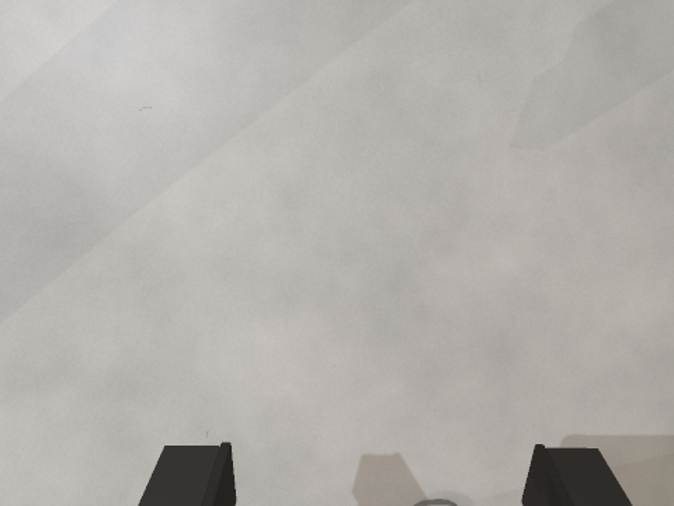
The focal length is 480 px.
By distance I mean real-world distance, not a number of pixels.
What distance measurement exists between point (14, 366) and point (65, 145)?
0.084 meters

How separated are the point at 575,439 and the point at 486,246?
8.7 centimetres

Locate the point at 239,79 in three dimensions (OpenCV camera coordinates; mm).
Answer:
(-35, -63, 179)

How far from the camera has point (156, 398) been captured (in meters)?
0.189

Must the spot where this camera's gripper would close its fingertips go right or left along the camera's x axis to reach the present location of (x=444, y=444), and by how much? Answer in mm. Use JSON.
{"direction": "right", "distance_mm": 33}

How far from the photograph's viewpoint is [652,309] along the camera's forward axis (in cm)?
18.6

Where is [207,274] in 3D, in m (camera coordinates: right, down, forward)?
(-0.049, 0.008, 0.185)

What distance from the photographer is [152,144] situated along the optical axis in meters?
0.181

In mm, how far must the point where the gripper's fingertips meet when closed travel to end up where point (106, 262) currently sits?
131

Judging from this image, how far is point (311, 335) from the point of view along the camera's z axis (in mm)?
187

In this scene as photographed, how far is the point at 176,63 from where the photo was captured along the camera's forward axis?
178 millimetres

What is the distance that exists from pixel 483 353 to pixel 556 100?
0.331ft

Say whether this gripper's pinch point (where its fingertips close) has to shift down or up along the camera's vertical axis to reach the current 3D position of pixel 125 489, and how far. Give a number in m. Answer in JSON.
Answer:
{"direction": "down", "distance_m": 0.043}

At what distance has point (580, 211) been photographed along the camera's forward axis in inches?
7.20

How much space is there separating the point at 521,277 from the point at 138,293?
0.480ft

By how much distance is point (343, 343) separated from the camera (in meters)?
0.187

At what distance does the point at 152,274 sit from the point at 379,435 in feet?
0.351

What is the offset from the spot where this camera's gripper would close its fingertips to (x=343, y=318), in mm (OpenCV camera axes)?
(-8, -23, 79)

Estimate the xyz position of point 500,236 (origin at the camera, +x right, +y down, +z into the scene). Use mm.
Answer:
(63, -6, 184)

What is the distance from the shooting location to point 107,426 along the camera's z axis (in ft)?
0.622

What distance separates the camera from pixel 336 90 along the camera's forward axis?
17.9cm

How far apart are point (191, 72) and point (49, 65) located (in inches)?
1.96
